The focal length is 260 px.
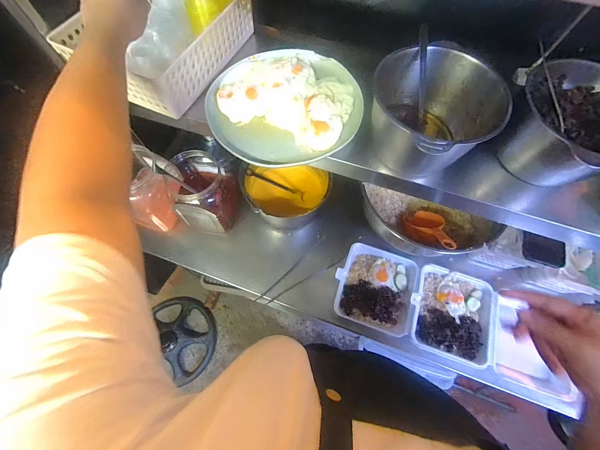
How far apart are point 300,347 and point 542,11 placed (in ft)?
1.879

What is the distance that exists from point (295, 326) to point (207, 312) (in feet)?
1.517

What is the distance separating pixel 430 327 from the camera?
1.896ft

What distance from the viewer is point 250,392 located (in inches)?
8.68

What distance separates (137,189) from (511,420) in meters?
1.054

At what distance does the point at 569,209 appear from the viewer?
1.402ft

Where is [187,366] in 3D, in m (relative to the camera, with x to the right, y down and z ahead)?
(-0.532, 0.668, 1.246)

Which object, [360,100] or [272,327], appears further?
[272,327]

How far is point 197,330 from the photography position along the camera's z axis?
1.325 meters

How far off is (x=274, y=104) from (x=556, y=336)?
48.5 cm

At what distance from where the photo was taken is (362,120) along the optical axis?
16.97 inches

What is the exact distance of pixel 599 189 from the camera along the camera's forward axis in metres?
0.409

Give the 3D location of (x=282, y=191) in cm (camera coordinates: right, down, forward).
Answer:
(-4.6, -8.9, 70.5)

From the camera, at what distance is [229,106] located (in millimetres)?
445

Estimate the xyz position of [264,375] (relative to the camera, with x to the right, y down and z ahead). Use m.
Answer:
(-0.034, 0.144, 0.253)

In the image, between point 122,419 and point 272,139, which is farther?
point 272,139

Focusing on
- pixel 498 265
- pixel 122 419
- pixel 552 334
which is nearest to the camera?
pixel 122 419

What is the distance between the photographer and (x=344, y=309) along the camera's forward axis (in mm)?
594

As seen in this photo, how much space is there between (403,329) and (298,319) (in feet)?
2.838

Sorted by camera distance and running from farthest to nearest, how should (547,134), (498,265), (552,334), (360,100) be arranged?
(498,265)
(360,100)
(547,134)
(552,334)

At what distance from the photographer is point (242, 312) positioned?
1.390 metres

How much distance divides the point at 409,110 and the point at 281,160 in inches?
8.89

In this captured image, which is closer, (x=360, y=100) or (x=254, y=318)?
(x=360, y=100)
